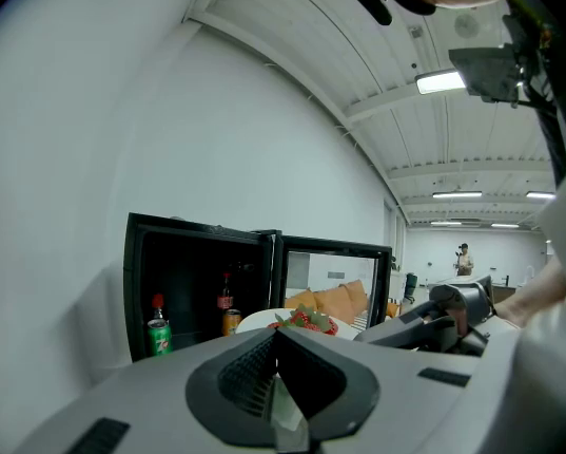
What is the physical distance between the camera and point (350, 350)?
63 mm

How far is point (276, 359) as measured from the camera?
3.57 inches

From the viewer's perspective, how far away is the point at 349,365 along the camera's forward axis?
0.05 meters

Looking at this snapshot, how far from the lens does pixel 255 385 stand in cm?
6.7

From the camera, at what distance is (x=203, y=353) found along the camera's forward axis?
0.06 metres

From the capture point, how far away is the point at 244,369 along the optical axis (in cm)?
6.0

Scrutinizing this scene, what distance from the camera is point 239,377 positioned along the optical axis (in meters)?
0.06

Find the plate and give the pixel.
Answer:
(261, 319)

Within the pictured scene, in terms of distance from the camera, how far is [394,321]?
125 mm

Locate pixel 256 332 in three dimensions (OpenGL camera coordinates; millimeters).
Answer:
(-17, -69, -90)

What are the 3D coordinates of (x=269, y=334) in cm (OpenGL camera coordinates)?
(-0.8, -7.0, -9.0)

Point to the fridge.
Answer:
(196, 281)
